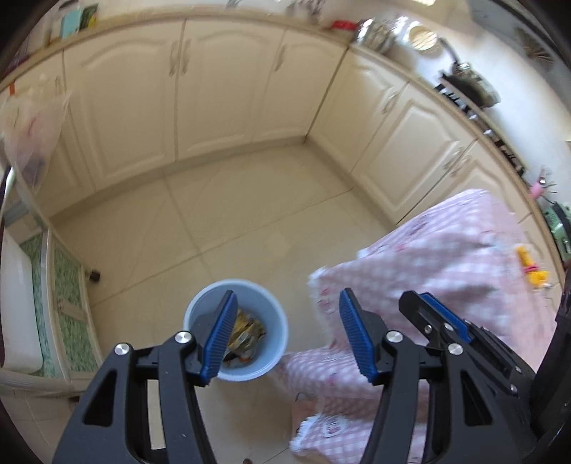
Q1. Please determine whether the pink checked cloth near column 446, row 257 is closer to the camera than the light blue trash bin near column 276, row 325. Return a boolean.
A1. True

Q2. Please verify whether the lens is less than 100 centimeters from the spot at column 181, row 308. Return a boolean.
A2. True

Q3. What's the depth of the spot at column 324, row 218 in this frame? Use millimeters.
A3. 1102 millimeters

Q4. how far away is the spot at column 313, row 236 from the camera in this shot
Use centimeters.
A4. 102.2 centimeters

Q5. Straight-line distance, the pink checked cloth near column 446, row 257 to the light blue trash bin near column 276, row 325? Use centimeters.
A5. 43.3 centimeters

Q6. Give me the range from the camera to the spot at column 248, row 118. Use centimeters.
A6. 97.4 centimeters

